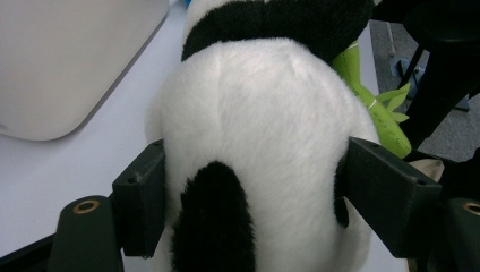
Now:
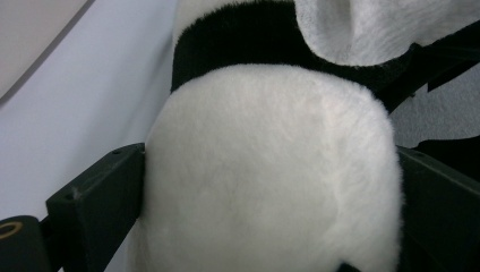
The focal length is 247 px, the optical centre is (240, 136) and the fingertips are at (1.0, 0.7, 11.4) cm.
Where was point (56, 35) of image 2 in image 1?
[117, 76]
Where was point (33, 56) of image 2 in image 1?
[101, 93]
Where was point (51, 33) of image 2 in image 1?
[114, 74]
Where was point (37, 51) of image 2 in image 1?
[104, 89]
